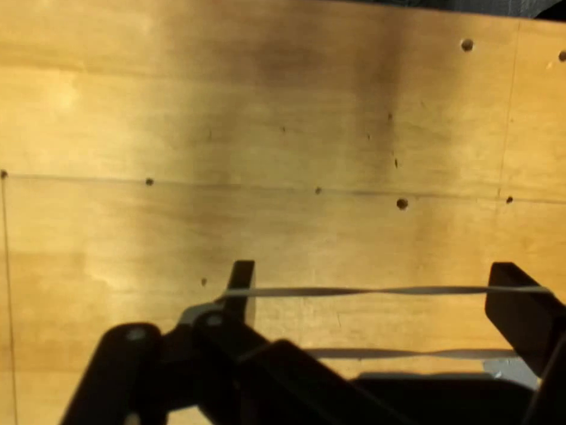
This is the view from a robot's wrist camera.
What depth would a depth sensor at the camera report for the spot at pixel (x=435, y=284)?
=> 35.8 cm
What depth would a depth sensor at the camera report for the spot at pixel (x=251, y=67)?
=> 32.3 cm
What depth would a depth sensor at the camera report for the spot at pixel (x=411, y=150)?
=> 34.1 cm
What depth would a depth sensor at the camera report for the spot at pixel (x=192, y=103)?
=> 32.4 cm
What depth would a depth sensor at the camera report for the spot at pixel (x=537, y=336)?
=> 12.8 cm
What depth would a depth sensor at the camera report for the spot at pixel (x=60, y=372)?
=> 34.5 cm
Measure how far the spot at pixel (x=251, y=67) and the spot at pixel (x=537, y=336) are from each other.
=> 26.1 cm
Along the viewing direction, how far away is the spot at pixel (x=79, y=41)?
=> 31.2 cm
